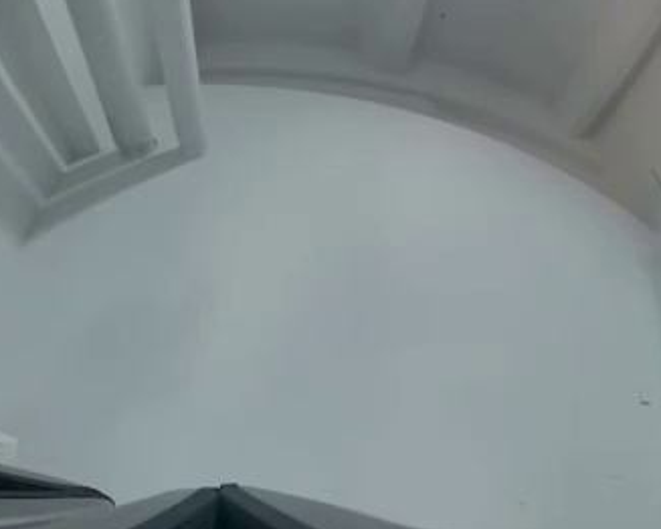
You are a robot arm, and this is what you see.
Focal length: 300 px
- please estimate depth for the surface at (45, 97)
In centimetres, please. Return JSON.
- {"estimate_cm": 73}
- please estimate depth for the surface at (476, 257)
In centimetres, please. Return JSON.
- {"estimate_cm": 99}
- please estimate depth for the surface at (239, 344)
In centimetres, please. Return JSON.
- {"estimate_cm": 66}
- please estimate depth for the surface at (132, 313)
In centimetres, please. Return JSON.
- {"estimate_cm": 63}
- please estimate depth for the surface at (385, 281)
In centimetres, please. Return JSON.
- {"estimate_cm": 85}
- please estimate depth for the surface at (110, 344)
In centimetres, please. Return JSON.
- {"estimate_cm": 57}
